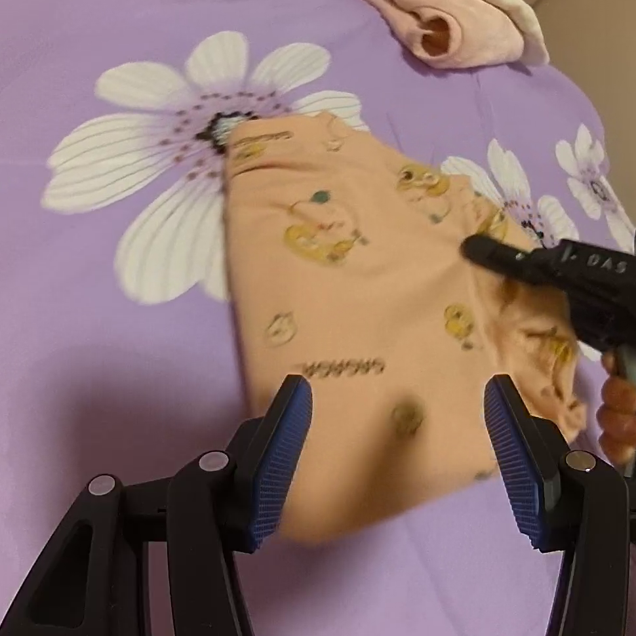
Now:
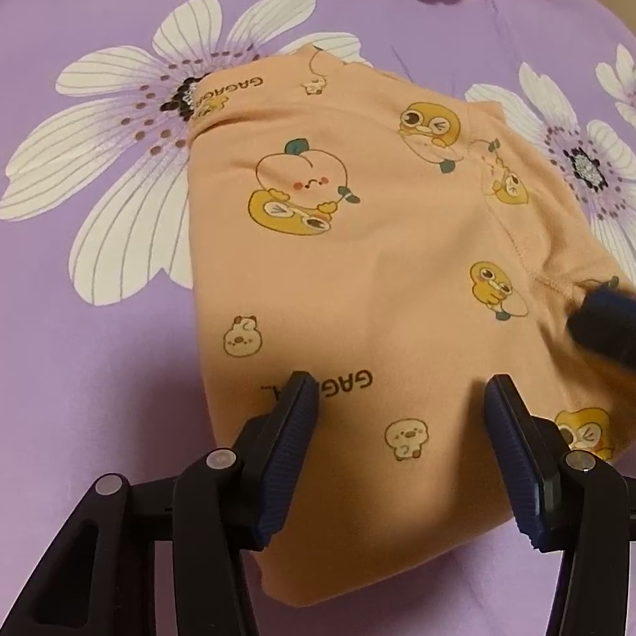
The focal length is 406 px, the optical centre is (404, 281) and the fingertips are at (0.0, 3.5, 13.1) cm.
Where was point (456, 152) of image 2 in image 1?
[441, 207]
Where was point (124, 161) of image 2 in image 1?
[165, 180]
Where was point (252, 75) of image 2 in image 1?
[283, 128]
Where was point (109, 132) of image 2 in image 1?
[151, 150]
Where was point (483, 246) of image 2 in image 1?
[457, 290]
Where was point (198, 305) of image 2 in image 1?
[238, 314]
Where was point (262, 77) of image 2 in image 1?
[291, 131]
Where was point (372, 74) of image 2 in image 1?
[375, 142]
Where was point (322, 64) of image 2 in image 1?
[337, 128]
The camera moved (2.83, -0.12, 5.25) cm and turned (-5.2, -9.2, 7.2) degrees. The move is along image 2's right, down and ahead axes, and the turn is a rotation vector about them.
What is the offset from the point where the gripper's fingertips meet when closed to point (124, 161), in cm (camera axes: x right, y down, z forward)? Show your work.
Match in image 1: (165, 180)
Lens distortion: too large to triangulate
Depth ≈ 16.1 cm
Right of the camera ≈ -14.0 cm
Down from the camera ≈ -6.0 cm
Offset = (right, down, depth) - fingertips = (-14.0, -6.0, 16.1) - (0.0, 3.5, 13.1) = (-14.0, -9.5, 3.0) cm
If I closed now, would that point be between the fingertips? no
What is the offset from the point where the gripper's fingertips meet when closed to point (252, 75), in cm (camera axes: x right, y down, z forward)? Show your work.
Match in image 1: (283, 128)
Lens distortion: too large to triangulate
Depth ≈ 17.5 cm
Right of the camera ≈ -7.6 cm
Down from the camera ≈ -10.3 cm
Offset = (right, down, depth) - fingertips = (-7.6, -10.3, 17.5) - (0.0, 3.5, 13.1) = (-7.6, -13.8, 4.4) cm
If I closed now, would that point be between the fingertips? no
